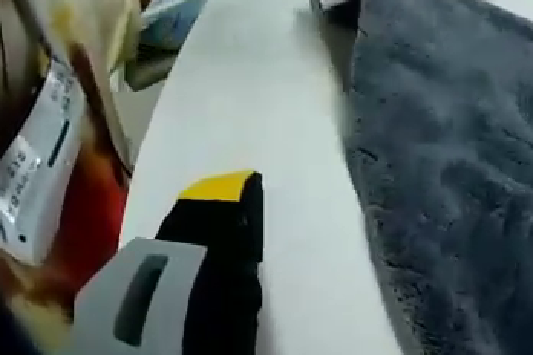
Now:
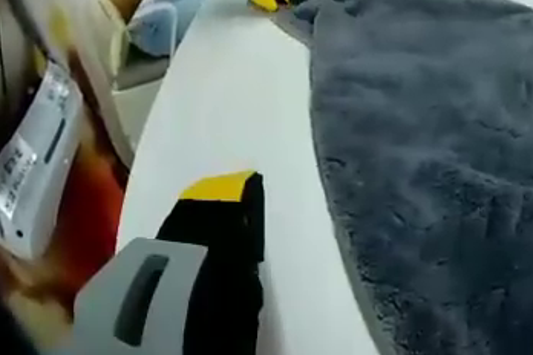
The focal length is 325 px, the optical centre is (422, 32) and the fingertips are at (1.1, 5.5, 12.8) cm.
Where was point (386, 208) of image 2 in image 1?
[415, 201]
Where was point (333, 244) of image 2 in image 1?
[358, 232]
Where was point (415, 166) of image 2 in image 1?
[443, 164]
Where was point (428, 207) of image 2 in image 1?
[454, 203]
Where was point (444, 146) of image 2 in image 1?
[471, 148]
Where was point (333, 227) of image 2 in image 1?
[361, 216]
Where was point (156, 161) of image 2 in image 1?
[160, 163]
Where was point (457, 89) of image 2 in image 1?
[478, 100]
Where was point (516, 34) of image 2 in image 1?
out of view
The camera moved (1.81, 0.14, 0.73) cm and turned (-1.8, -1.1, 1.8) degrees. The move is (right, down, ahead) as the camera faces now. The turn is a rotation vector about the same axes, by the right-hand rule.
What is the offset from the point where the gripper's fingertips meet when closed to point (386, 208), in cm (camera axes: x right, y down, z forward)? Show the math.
Same point in image 1: (415, 201)
Lens distortion: large, but it mostly cancels out here
With the camera's turn undone = (415, 201) rotated by (1.8, 1.1, -1.8) degrees = (426, 188)
Disparity in x = 426 − 386 = 40 px
Pixels from centre = 426 − 422 = 4 px
Depth = (focal length × move right − pixels from centre × move ahead) ÷ disparity = (325 × 1.81 − 4 × 0.73) ÷ 40 = (588.25 − 2.92) ÷ 40 = 585.33 ÷ 40 = 14.6 cm
Right of the camera ≈ -1.8 cm
Down from the camera ≈ 8.9 cm
From the fingertips = (right, down, depth) − fingertips = (-1.8, 8.9, 14.6) − (1.1, 5.5, 12.8) = (-2.9, 3.4, 1.8) cm
Between the fingers? no
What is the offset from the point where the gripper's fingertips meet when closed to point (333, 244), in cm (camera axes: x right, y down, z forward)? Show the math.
Same point in image 1: (358, 232)
Lens distortion: too large to triangulate
Depth by eye ≈ 13.8 cm
Right of the camera ≈ -4.6 cm
Down from the camera ≈ 11.0 cm
From the fingertips = (right, down, depth) − fingertips = (-4.6, 11.0, 13.8) − (1.1, 5.5, 12.8) = (-5.7, 5.5, 1.0) cm
Between the fingers? no
